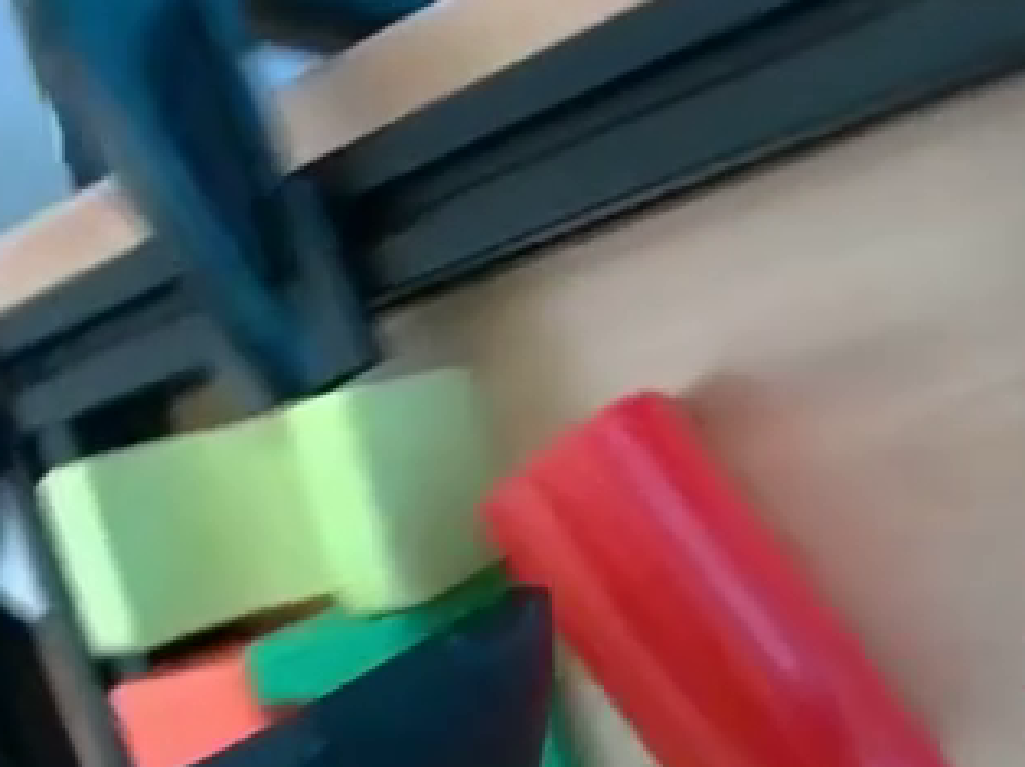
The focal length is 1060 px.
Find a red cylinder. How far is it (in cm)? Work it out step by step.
Location: (719, 696)
Endpoints: (627, 716), (814, 574)
Size in pixels = sqrt((814 - 627)^2 + (716 - 574)^2) = 235 px
Physical size ≈ 2.9 cm
Distance from the camera = focal length * physical size / size in pixels = 1060 * 2.9 / 235 = 13.1 cm
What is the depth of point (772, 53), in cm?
12.2
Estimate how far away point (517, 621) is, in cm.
9.1
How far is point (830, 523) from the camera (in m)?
0.145
